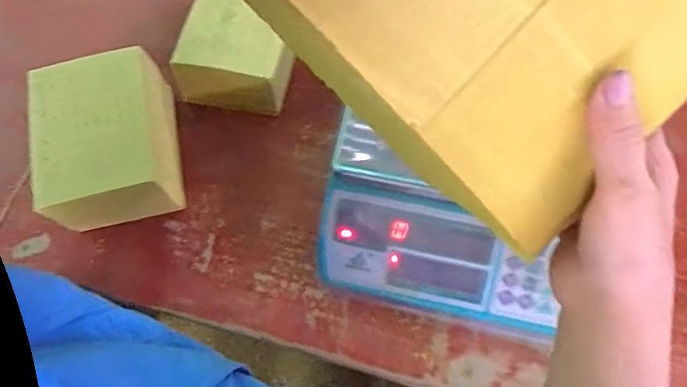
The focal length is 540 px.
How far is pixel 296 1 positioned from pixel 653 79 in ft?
0.615

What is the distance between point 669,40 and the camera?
0.263 meters

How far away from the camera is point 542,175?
268mm

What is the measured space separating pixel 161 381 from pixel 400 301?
264mm

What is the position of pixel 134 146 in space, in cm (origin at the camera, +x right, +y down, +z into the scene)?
(-19.9, -4.5, 51.3)

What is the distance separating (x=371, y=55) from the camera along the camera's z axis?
21.3 cm

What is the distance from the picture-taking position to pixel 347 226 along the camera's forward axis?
51.6 cm

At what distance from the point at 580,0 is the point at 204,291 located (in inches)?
17.60

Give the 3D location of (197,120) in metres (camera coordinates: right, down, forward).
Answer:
(-0.169, -0.084, 0.627)

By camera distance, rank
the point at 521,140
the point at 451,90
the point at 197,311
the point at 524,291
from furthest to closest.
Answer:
the point at 197,311
the point at 524,291
the point at 521,140
the point at 451,90

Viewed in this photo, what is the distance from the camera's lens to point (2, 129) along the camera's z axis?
0.623 m

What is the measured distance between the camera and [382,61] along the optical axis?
0.215 m

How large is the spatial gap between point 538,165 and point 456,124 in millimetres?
57

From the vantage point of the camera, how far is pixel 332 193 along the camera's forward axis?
512 mm

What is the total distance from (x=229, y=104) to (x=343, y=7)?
44.2 centimetres

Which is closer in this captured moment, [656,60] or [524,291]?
[656,60]

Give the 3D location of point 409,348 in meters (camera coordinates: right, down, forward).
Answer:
(0.065, 0.153, 0.531)

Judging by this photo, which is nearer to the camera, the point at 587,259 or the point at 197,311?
the point at 587,259

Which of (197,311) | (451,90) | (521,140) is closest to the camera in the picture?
(451,90)

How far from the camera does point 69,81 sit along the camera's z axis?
543mm

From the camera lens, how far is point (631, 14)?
0.250 m

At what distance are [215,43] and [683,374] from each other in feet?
1.906

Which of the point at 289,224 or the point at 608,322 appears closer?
the point at 608,322
